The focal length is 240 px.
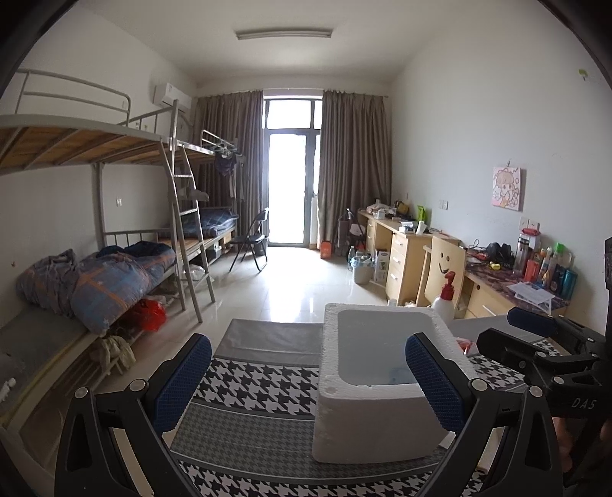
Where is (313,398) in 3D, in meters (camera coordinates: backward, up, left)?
(-0.353, -0.222, -0.009)

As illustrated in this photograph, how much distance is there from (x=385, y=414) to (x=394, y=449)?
3.68 inches

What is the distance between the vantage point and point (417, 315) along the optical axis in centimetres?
31.9

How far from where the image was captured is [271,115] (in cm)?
335.4

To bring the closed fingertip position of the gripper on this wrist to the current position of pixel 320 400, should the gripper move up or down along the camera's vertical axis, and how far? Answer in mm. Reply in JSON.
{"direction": "down", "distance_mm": 85}

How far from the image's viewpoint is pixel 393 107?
3.045m

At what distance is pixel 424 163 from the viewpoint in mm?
2372

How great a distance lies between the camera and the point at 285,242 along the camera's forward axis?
13.283 feet

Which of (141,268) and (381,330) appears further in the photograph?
(141,268)

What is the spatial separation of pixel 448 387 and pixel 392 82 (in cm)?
441.9

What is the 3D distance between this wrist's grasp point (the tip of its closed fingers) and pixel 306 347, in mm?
385

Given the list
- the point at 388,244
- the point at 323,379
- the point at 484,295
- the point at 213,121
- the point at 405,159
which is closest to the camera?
the point at 323,379

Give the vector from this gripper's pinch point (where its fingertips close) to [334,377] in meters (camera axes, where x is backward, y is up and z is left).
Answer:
(-0.075, -0.070, -0.026)

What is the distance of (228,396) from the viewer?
0.340m

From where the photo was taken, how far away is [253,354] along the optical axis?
17.95 inches

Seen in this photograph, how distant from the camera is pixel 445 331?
27.2 centimetres

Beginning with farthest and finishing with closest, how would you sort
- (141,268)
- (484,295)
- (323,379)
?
(141,268), (484,295), (323,379)

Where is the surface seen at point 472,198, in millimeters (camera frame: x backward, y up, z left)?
(-1573, 568, -1393)

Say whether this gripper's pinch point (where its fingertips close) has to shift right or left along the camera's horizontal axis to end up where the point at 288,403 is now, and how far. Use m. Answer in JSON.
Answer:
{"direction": "left", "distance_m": 0.030}

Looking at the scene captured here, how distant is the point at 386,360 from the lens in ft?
1.110

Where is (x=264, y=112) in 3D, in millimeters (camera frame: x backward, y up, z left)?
(-3274, 2560, 725)

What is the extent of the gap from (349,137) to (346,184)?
0.804 meters

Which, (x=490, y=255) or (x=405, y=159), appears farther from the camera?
(x=405, y=159)

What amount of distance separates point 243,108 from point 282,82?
0.797 metres

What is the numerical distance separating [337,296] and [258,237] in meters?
1.383

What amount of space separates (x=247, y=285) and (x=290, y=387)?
2259 mm
